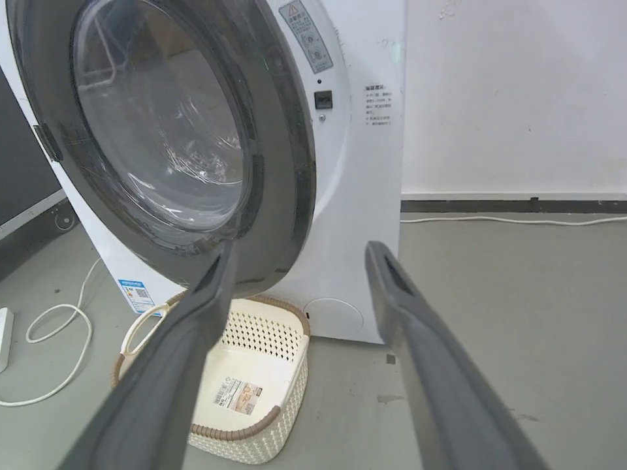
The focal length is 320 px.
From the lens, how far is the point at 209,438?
40.1 centimetres

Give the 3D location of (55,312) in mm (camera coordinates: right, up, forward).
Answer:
(-721, -217, 834)

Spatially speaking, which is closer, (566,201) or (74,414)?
(74,414)

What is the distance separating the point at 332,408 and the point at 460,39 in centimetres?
84.5

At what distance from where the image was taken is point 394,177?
423 mm

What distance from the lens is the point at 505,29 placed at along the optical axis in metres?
0.725

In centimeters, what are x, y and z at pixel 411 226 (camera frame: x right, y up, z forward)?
(29.2, 2.5, 98.4)

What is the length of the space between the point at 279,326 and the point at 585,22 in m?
0.918

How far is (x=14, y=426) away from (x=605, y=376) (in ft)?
3.603

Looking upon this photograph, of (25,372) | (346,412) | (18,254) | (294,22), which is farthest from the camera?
(18,254)

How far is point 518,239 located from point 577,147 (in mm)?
273

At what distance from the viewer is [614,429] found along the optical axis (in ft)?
1.588

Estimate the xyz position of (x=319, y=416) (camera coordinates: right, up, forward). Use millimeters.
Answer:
(10, -314, 553)

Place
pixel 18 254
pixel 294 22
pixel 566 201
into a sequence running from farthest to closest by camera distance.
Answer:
pixel 18 254 → pixel 566 201 → pixel 294 22

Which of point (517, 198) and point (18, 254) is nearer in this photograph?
point (517, 198)

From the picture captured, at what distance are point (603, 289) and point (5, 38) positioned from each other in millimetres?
1186

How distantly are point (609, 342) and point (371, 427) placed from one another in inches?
18.77

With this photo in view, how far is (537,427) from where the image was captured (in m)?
0.502

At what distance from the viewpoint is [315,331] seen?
2.102ft

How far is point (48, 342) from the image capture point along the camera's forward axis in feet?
2.438

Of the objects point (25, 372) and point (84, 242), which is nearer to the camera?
point (25, 372)

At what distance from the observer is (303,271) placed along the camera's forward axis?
551mm

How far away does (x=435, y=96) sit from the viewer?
0.833 metres
